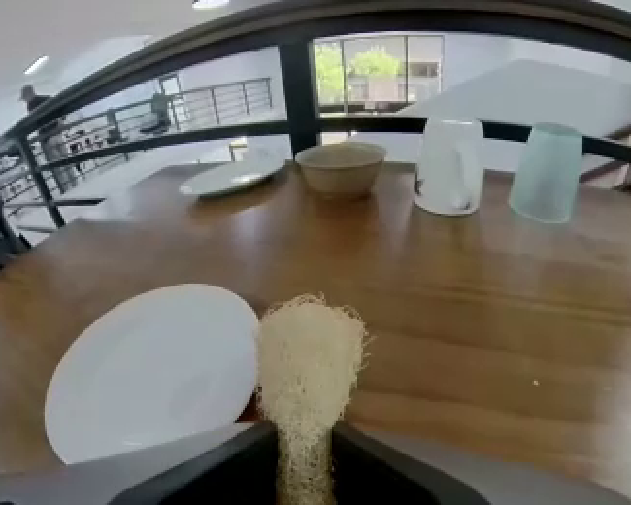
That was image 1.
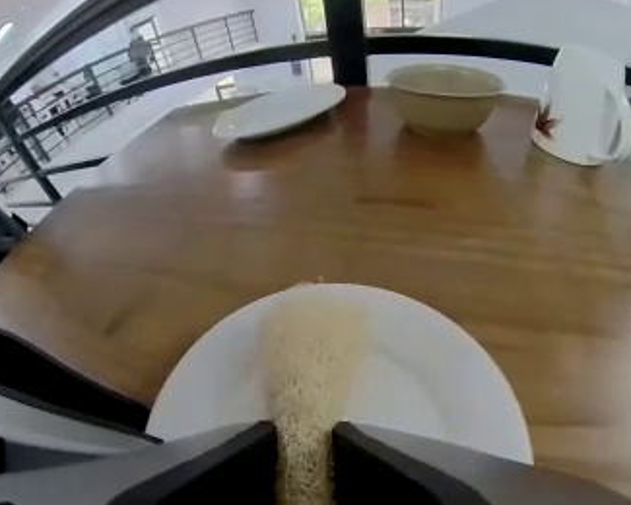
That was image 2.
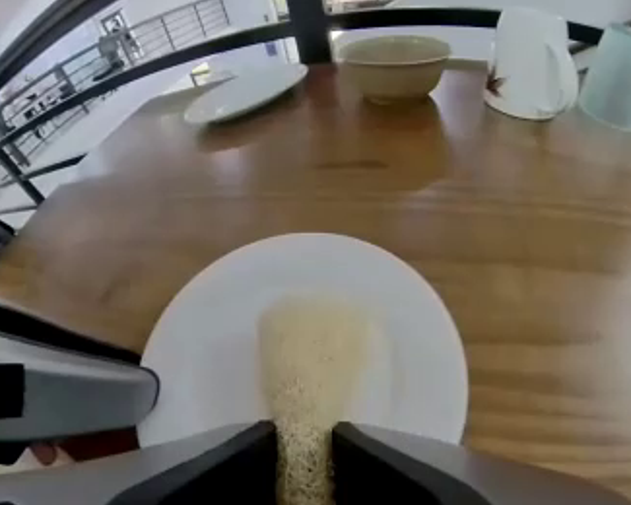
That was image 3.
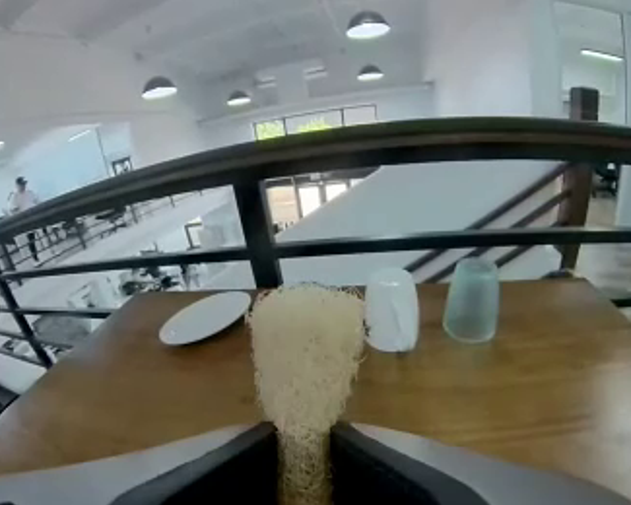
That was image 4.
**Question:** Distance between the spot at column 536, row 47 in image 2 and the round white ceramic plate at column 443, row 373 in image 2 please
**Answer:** 508 mm

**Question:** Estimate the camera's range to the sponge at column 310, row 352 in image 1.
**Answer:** 105 mm

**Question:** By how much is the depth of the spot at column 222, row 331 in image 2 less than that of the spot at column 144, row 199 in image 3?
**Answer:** 126 mm

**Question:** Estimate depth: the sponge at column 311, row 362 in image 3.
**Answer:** 104 mm

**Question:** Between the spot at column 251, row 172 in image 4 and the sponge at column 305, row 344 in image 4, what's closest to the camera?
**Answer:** the sponge at column 305, row 344 in image 4

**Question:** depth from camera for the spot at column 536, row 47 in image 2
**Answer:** 335 mm

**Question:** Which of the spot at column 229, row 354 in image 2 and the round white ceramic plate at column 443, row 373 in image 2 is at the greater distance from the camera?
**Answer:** the spot at column 229, row 354 in image 2

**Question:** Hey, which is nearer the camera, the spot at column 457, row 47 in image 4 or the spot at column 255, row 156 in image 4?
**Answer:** the spot at column 255, row 156 in image 4

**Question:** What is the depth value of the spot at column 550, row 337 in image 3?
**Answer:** 114 mm

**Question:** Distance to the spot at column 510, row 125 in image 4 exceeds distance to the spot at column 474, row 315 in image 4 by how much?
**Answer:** 90 mm

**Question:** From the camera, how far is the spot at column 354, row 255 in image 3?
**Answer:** 151 mm

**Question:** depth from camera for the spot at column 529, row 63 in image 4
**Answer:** 2220 mm

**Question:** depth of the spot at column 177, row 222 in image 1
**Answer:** 360 mm

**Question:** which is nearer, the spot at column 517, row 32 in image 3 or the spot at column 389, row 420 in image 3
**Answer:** the spot at column 389, row 420 in image 3

